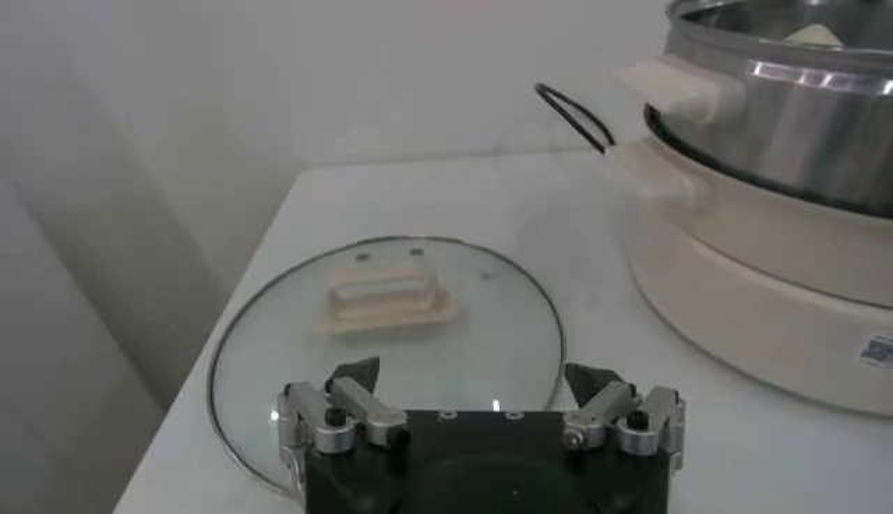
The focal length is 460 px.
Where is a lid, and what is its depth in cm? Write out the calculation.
Position in the image: (423, 302)
Endpoints: (209, 404), (545, 294)
Size in pixels = √((545 − 209)² + (404 − 294)²) = 354 px
Physical size ≈ 28.5 cm
Depth = focal length × physical size / size in pixels = 460 × 28.5 / 354 = 37.0 cm
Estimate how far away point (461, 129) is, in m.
0.628
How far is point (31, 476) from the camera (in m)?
0.524
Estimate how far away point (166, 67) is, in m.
0.571
